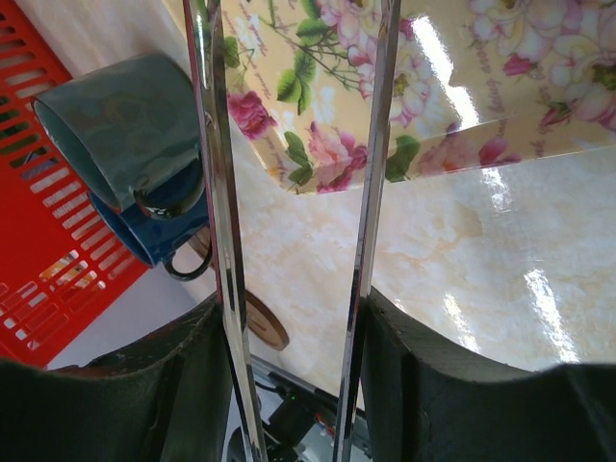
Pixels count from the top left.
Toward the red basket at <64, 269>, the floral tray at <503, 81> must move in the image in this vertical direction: down.
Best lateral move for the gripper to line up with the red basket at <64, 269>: left.
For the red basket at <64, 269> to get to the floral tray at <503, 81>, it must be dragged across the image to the right.
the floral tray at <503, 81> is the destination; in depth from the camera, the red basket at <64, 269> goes closer
